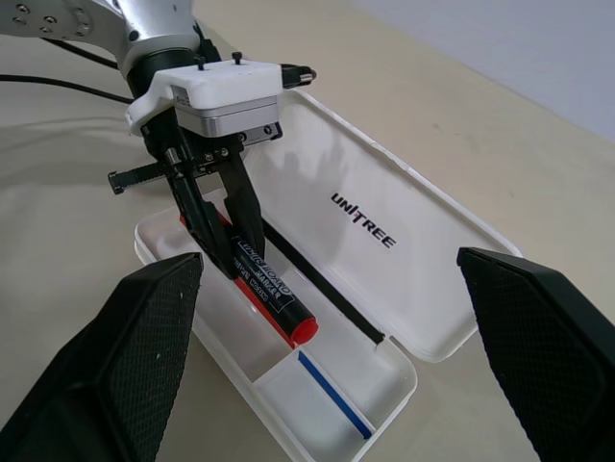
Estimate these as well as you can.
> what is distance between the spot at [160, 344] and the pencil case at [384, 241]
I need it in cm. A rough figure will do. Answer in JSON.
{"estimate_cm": 21}
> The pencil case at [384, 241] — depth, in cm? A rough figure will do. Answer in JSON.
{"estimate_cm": 27}
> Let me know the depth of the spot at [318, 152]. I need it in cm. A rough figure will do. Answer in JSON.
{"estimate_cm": 28}
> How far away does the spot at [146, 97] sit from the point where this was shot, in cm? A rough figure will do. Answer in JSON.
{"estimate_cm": 19}
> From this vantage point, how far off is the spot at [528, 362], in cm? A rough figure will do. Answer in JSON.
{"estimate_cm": 7}
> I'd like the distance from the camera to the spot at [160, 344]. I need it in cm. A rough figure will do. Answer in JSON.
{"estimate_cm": 7}
